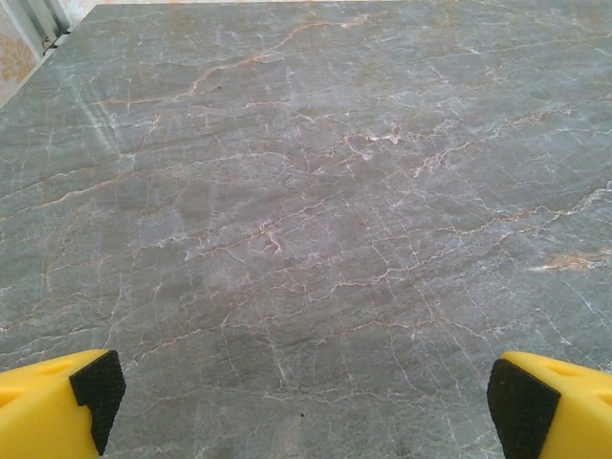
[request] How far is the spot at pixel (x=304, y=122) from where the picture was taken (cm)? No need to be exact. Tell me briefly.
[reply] Looking through the camera, the spot at pixel (x=304, y=122) is about 26 cm away.
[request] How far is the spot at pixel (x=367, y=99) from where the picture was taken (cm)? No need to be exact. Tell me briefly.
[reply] Looking through the camera, the spot at pixel (x=367, y=99) is about 28 cm away.
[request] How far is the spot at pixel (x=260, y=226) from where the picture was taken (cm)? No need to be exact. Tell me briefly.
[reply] Looking through the camera, the spot at pixel (x=260, y=226) is about 21 cm away.
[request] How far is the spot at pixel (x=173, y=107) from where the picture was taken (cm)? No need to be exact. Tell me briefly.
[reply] Looking through the camera, the spot at pixel (x=173, y=107) is about 28 cm away.
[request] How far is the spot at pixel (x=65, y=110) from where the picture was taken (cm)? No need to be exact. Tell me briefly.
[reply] Looking through the camera, the spot at pixel (x=65, y=110) is about 29 cm away.
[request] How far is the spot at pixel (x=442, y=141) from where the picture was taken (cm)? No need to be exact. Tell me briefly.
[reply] Looking through the camera, the spot at pixel (x=442, y=141) is about 25 cm away.
